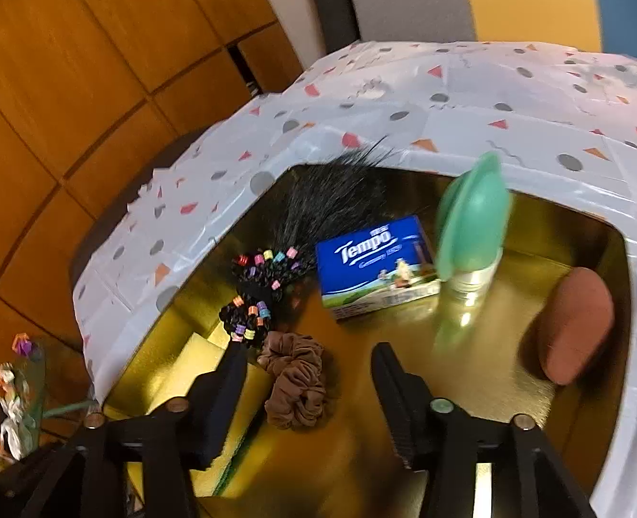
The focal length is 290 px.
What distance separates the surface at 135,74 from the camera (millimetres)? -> Depth: 660mm.
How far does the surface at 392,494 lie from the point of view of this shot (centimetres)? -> 11.8cm.
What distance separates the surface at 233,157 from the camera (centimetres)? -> Looks like 44.5cm.
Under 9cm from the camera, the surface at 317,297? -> No.
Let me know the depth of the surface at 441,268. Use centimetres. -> I'd estimate 13.2cm.
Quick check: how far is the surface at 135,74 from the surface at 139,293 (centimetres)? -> Just about 79.4cm.
